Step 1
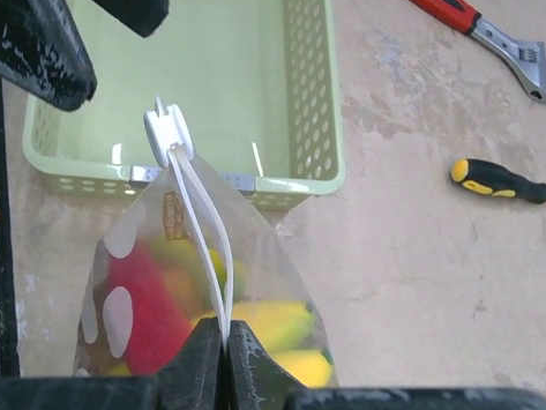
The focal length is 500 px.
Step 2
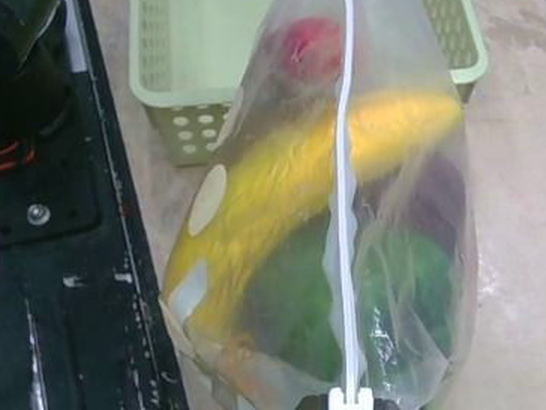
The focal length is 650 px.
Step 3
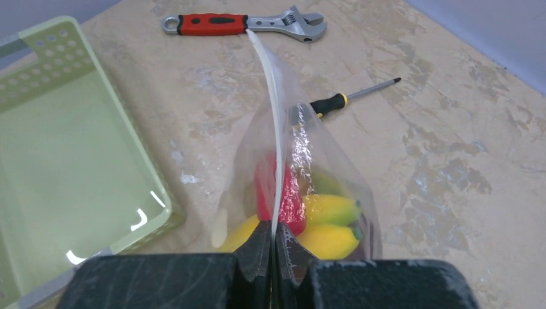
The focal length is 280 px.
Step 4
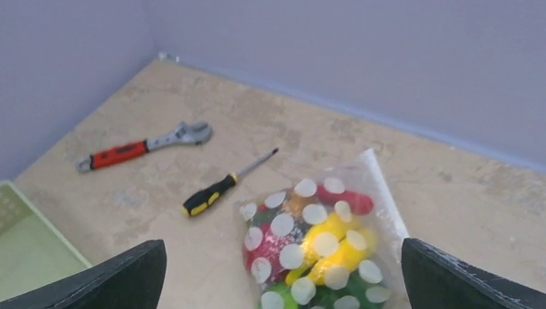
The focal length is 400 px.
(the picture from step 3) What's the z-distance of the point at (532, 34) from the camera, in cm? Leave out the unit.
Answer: 38.7
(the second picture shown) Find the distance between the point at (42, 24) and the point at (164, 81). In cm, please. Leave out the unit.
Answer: 8.9
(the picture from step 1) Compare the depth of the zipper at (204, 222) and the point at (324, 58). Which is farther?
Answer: point at (324, 58)
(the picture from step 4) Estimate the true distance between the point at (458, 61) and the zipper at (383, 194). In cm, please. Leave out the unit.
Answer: 23.7
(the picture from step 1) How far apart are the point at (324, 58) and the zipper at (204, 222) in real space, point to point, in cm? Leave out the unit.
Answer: 28.4
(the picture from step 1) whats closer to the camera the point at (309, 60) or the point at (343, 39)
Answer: point at (309, 60)
